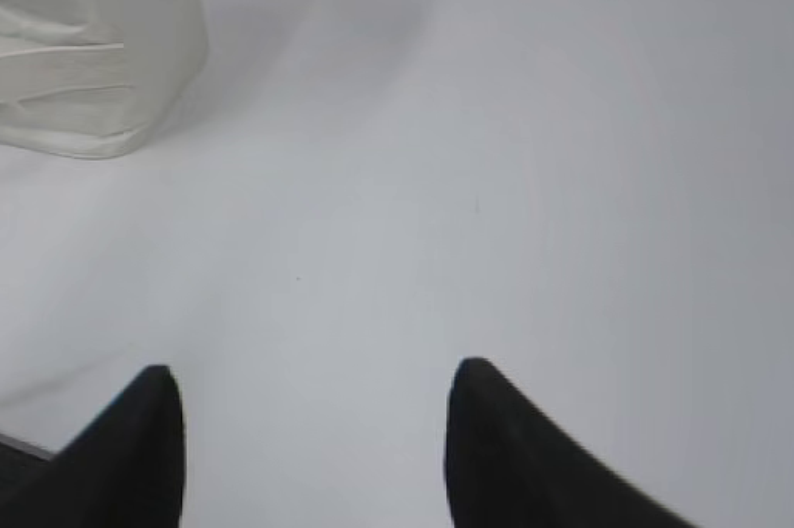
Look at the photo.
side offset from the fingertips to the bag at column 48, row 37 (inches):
left 5
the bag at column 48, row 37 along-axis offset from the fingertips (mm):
284
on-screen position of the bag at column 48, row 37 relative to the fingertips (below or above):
above
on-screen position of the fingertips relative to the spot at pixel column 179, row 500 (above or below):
above
